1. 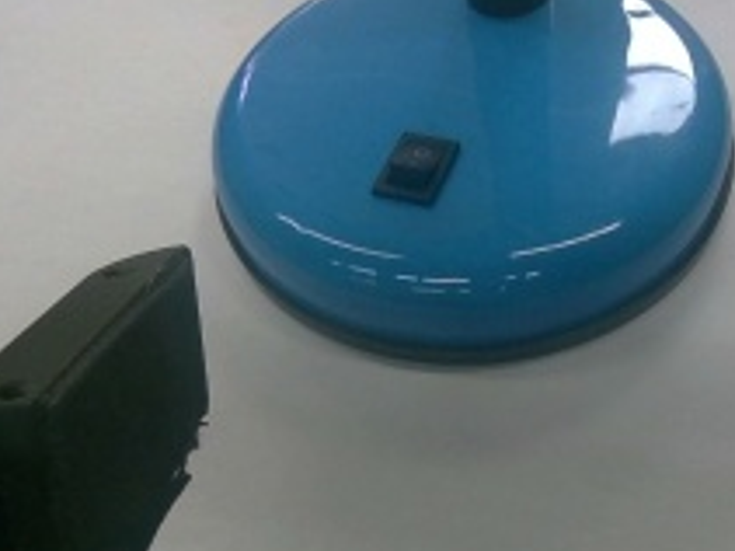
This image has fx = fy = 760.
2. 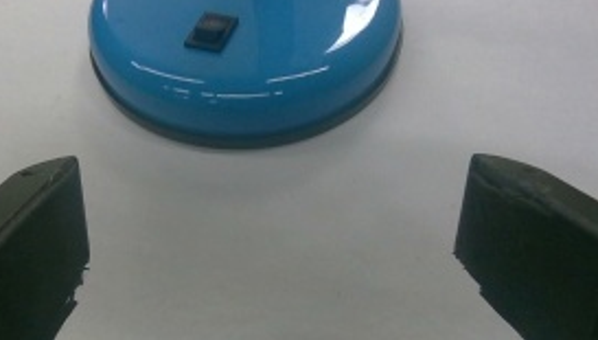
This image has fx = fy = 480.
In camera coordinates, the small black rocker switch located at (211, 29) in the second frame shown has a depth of 18.3 centimeters.
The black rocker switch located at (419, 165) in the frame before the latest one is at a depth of 17.7 centimeters.
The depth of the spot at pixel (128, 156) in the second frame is 17.7 centimeters.
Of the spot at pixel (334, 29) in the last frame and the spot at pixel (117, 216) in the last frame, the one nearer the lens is the spot at pixel (117, 216) in the last frame.
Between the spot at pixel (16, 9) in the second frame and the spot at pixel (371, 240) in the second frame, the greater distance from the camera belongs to the spot at pixel (16, 9) in the second frame.
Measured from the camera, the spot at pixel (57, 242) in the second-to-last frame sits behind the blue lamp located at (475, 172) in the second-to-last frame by 3.6 centimeters.
